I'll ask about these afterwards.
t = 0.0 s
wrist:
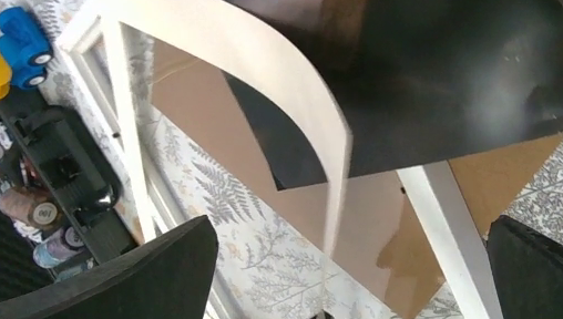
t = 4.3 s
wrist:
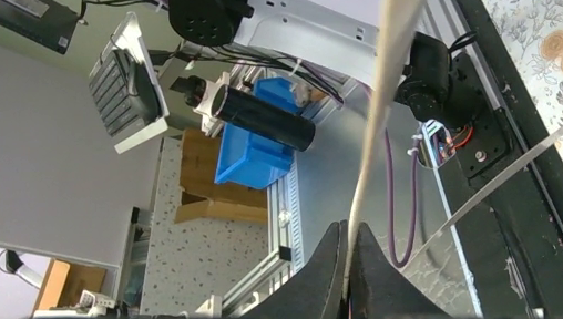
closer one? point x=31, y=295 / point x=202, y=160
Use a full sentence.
Between point x=202, y=160 and point x=31, y=295, the nearer to the camera turns out to be point x=202, y=160.
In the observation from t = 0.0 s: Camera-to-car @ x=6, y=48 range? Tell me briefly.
From the lens, the car @ x=6, y=48 is about 56.6 centimeters away.
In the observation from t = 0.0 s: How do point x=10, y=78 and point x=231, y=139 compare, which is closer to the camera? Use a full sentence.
In the depth comparison of point x=10, y=78 and point x=231, y=139, the closer one is point x=231, y=139.
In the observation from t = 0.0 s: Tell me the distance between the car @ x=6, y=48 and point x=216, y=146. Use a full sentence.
The actual distance between the car @ x=6, y=48 and point x=216, y=146 is close to 29.6 centimeters.
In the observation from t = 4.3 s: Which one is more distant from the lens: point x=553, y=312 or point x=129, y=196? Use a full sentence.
Measured from the camera, the farther of point x=553, y=312 and point x=129, y=196 is point x=129, y=196.
